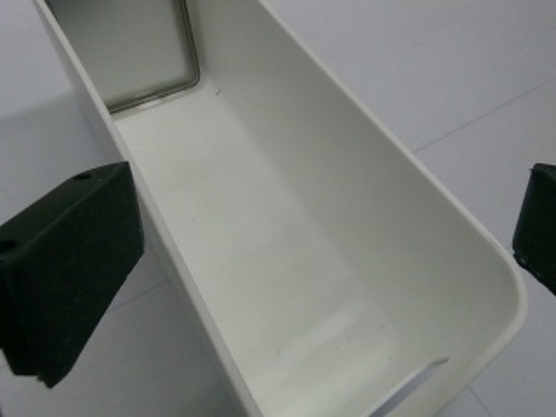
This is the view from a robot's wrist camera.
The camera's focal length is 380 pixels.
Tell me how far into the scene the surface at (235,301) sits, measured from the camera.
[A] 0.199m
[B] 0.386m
[A] 0.199m
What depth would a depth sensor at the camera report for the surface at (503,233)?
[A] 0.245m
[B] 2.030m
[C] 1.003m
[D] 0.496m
[A] 0.245m
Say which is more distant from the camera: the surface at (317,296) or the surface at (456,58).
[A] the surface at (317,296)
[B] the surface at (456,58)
[B] the surface at (456,58)
